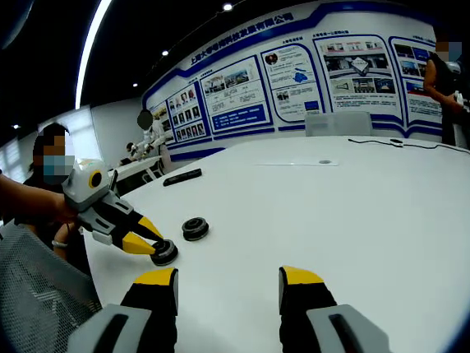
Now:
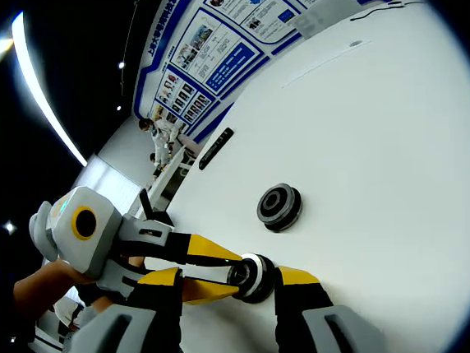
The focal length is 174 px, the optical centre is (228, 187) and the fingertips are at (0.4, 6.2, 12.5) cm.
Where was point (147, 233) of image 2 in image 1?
[120, 205]
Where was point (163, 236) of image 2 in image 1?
[128, 210]
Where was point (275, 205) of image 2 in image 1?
[193, 225]
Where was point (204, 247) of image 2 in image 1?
[147, 224]
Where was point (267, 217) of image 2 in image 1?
[185, 228]
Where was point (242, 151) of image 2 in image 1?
[197, 191]
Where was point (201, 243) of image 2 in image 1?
[147, 222]
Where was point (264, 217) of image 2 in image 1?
[184, 228]
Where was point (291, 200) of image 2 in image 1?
[202, 227]
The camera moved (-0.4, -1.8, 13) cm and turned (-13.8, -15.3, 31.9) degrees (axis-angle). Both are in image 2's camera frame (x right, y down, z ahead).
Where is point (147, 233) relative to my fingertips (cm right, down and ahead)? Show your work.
Same point in image 1: (120, 205)
Lens distortion: too large to triangulate
Depth ≈ 15.0 cm
Right of the camera ≈ -7.8 cm
Down from the camera ≈ 4.4 cm
From the fingertips = (right, down, depth) - fingertips = (-7.8, 4.4, 15.0) - (0.4, 6.2, 12.5) = (-8.2, -1.8, 2.5) cm
If I closed now, would that point be between the fingertips? no
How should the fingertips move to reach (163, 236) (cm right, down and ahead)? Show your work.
Same point in image 1: (128, 210)
Lens distortion: too large to triangulate
Depth ≈ 14.6 cm
Right of the camera ≈ -5.9 cm
Down from the camera ≈ 4.5 cm
From the fingertips = (right, down, depth) - fingertips = (-5.9, 4.5, 14.6) - (0.4, 6.2, 12.5) = (-6.3, -1.7, 2.1) cm
If I closed now, would that point be between the fingertips? no
